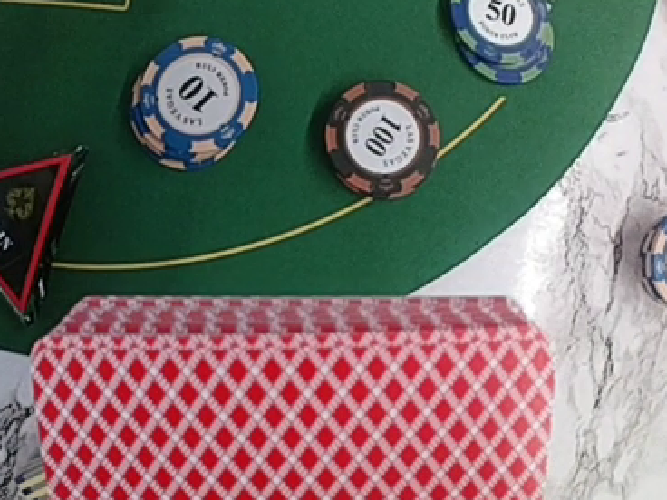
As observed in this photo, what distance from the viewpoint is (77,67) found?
0.677ft

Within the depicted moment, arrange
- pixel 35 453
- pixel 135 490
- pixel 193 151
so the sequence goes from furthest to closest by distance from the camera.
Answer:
pixel 35 453, pixel 193 151, pixel 135 490

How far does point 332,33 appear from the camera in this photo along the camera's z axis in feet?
0.702

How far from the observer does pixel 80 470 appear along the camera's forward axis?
67 millimetres

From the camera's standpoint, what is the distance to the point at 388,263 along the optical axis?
222mm

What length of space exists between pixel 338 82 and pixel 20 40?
0.123 metres

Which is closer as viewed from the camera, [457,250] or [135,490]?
[135,490]

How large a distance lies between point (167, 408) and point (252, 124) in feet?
0.527

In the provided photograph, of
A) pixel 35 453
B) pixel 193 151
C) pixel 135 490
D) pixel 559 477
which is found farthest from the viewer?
pixel 559 477

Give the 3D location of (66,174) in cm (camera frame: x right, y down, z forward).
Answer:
(-9.4, -2.7, 20.0)

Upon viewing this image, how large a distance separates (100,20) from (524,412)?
204mm

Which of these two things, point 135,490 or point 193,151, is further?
point 193,151

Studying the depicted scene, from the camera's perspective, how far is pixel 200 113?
195 millimetres

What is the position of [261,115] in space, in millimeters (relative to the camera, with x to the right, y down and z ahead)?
(-25, -48, 214)

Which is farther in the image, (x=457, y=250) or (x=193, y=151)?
(x=457, y=250)

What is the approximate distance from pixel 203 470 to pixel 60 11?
0.657 feet

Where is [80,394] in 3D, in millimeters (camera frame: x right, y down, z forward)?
(-29, 17, 66)

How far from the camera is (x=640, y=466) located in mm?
241

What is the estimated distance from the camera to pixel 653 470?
0.241 m

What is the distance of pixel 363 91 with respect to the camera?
0.206 meters

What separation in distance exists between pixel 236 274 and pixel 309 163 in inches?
1.86

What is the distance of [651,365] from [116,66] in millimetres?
248

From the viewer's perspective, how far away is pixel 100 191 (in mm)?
211
